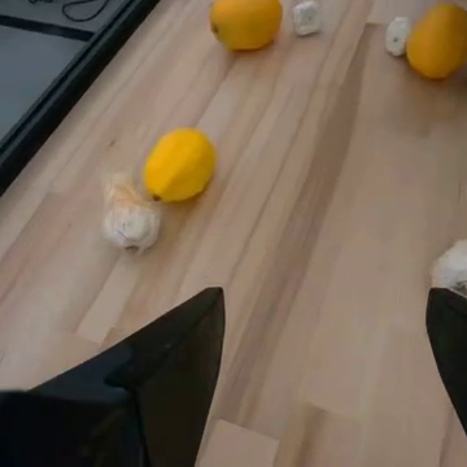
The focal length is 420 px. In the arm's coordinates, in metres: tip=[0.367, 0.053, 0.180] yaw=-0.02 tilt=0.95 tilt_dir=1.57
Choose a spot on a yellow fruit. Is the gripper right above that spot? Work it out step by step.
Yellow fruit: at (179, 167)
Spot straight below the gripper: (321, 433)
Gap right in the image ≈ -0.100 m
Gap up in the image ≈ 0.175 m
Image right, in the arm's axes = (cos(yaw), sin(yaw)) = (cos(-0.02), sin(-0.02)) = (1.000, -0.020)
Image up, in the arm's axes = (-sin(yaw), cos(yaw)) = (0.020, 1.000)
Move = gap right * image right + gap up * image up = -0.100 * (1.000, -0.020) + 0.175 * (0.020, 1.000) = (-0.097, 0.177) m
Target = tip + move = (0.367, 0.053) + (-0.097, 0.177) = (0.270, 0.230) m
Distance to move = sqrt((-0.097)^2 + 0.177^2) = 0.202 m
Lined up (within 0.02 m)? 0.202 >= 0.02, so no
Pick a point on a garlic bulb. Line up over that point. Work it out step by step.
Garlic bulb: at (132, 214)
Spot straight below the gripper: (321, 433)
Gap right in the image ≈ -0.132 m
Gap up in the image ≈ 0.140 m
Image right, in the arm's axes = (cos(yaw), sin(yaw)) = (cos(-0.02), sin(-0.02)) = (1.000, -0.020)
Image up, in the arm's axes = (-sin(yaw), cos(yaw)) = (0.020, 1.000)
Move = gap right * image right + gap up * image up = -0.132 * (1.000, -0.020) + 0.140 * (0.020, 1.000) = (-0.129, 0.143) m
Target = tip + move = (0.367, 0.053) + (-0.129, 0.143) = (0.238, 0.196) m
Distance to move = sqrt((-0.129)^2 + 0.143^2) = 0.193 m
Lined up already (within 0.02 m)? 0.193 >= 0.02, so no
